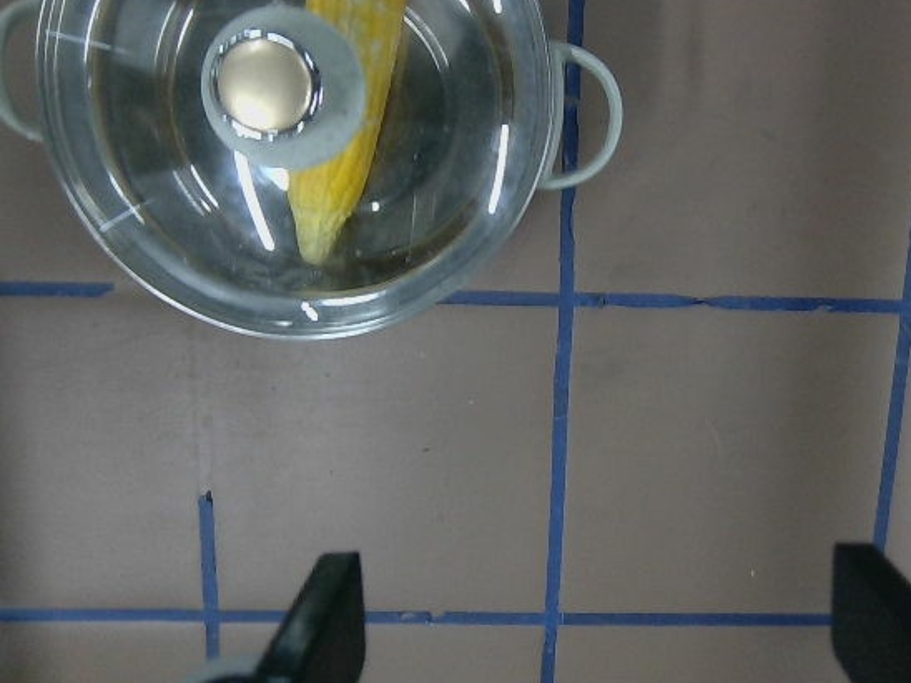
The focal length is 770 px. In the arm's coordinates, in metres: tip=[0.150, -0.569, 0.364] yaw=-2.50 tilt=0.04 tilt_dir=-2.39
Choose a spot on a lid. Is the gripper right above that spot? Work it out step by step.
Lid: at (253, 47)
Where the gripper would land: (535, 312)
Offset right in the picture ≈ -0.113 m
Offset up in the picture ≈ 0.137 m
Picture right, in the arm's axes = (cos(yaw), sin(yaw)) = (cos(-2.50), sin(-2.50)) = (-0.801, -0.598)
Picture up, in the arm's axes = (-sin(yaw), cos(yaw)) = (0.598, -0.801)
Move = offset right · picture right + offset up · picture up = -0.113 · (-0.801, -0.598) + 0.137 · (0.598, -0.801) = (0.172, -0.042) m
Target = tip + move = (0.150, -0.569) + (0.172, -0.042) = (0.322, -0.611) m
Length of the move = √(0.172² + (-0.042)²) = 0.177 m
Lined up (within 0.02 m)? 0.177 ≥ 0.02, so no
